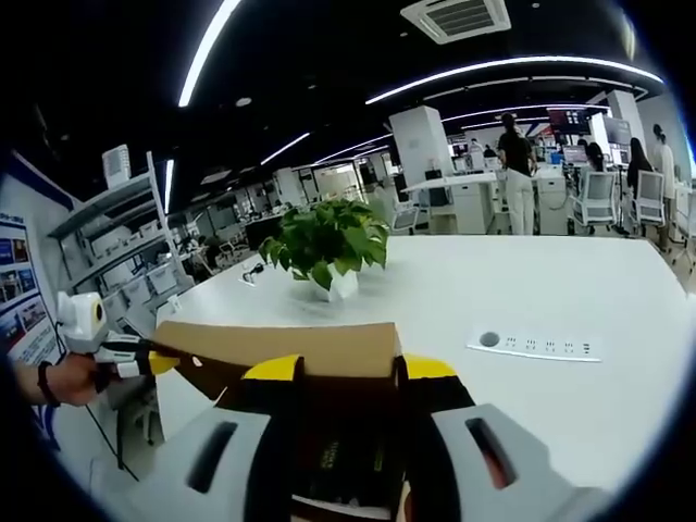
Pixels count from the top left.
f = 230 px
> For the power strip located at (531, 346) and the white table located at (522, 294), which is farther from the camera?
Comparing the power strip located at (531, 346) with the white table located at (522, 294), the object at greater depth is the white table.
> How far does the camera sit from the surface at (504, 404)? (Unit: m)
The camera is separated from the surface at (504, 404) by 0.224m.
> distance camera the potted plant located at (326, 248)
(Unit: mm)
Measured from the camera, the potted plant located at (326, 248) is 576mm away.
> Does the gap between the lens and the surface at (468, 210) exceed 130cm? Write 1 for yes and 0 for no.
1
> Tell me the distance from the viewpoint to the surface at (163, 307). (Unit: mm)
From where the picture was taken, the surface at (163, 307) is about 1117mm away.
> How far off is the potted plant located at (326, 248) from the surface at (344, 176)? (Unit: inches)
The surface at (344, 176) and the potted plant located at (326, 248) sit about 221.0in from each other.
